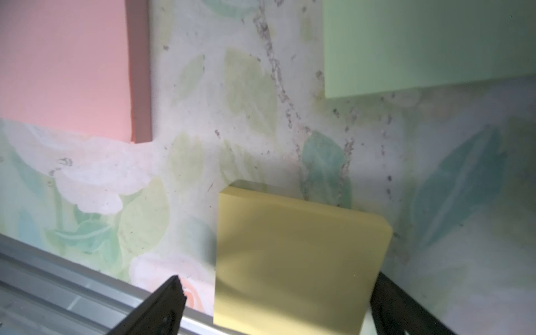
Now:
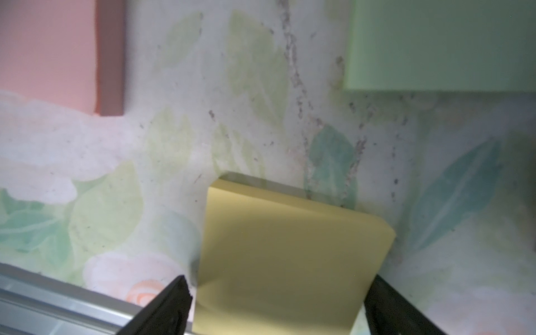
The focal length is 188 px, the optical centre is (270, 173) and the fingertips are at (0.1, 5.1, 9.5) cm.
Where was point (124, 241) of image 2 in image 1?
[157, 243]
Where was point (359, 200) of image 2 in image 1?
[354, 199]
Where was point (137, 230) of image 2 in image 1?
[166, 233]
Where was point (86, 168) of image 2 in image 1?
[128, 184]
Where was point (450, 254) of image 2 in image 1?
[462, 251]
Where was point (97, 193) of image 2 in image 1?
[136, 204]
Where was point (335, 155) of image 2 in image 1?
[325, 158]
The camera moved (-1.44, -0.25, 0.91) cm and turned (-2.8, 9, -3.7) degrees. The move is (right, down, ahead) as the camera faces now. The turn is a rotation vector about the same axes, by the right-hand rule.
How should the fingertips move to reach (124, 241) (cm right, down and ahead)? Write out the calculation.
In image 1: (157, 243)
Lens distortion: small
Without the rotation = (157, 243) rotated by (2.8, -9, 3.7) degrees = (110, 231)
Disparity in x = 110 - 124 = -14 px
Pixels from centre = 110 - 270 = -160 px
Depth = (focal length × move right - pixels from centre × move ahead) / disparity = (188 × (-1.44) - (-160) × 0.91) / (-14) = (-270.72 - (-145.6)) / (-14) = -125.12 / (-14) = 8.9 cm
Right of the camera ≈ -7.0 cm
Down from the camera ≈ 3.0 cm
Offset = (right, down, depth) - fingertips = (-7.0, 3.0, 8.9) - (0.1, 5.1, 9.5) = (-7.1, -2.1, -0.6) cm
Between the fingers? no
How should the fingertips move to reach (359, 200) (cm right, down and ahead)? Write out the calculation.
In image 1: (354, 199)
Lens distortion: small
Without the rotation = (354, 199) rotated by (2.8, -9, 3.7) degrees = (319, 193)
Disparity in x = 319 - 359 = -40 px
Pixels from centre = 319 - 270 = 49 px
Depth = (focal length × move right - pixels from centre × move ahead) / disparity = (188 × (-1.44) - 49 × 0.91) / (-40) = (-270.72 - 44.59) / (-40) = -315.31 / (-40) = 7.9 cm
Right of the camera = (x - centre x) × depth / focal length = (359 - 270) × 7.9 / 188 = 3.7 cm
Down from the camera = (y - centre y) × depth / focal length = (200 - 173) × 7.9 / 188 = 1.1 cm
Offset = (right, down, depth) - fingertips = (3.7, 1.1, 7.9) - (0.1, 5.1, 9.5) = (3.6, -4.0, -1.6) cm
Between the fingers? no
